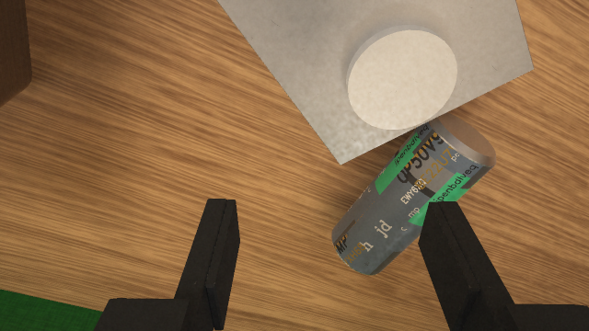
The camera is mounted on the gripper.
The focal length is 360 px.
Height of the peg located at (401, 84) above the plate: 0.8 centimeters
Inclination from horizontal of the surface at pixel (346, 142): 0°
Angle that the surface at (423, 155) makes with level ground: 59°
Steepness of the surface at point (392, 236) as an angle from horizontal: 11°
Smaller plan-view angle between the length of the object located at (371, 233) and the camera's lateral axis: 64°
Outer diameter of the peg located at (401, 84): 5.4 centimeters
